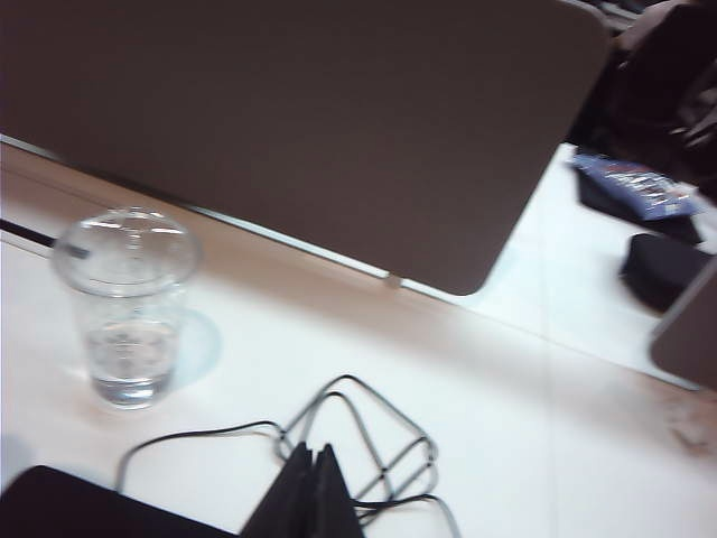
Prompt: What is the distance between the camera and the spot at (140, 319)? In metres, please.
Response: approx. 0.354 m

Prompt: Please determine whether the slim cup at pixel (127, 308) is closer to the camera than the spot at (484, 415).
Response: yes

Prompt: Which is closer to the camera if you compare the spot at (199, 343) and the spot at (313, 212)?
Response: the spot at (199, 343)

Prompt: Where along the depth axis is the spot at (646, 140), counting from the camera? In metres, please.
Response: approx. 2.750 m

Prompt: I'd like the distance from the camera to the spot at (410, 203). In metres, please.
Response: approx. 0.544 m

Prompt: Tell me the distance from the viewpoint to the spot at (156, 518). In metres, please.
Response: approx. 0.361 m

